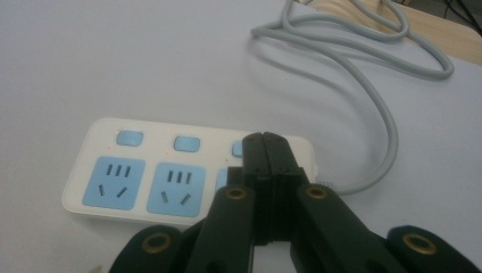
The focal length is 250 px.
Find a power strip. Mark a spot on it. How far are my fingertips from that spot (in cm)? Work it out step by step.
Where the fingertips would meet: at (260, 150), depth ≈ 11.2 cm
Power strip: at (149, 173), depth ≈ 16.6 cm
Forward = object depth - fingertip depth = 16.6 - 11.2 = 5.4 cm
Right of the fingertips ≈ -7.0 cm
Down from the fingertips ≈ 1.8 cm
Straight-line distance = √(forward² + right² + down²) = √(5.4² + (-7.0)² + 1.8²) = 9.0 cm
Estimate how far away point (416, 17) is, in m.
0.324
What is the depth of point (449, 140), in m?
0.222
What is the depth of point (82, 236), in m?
0.175
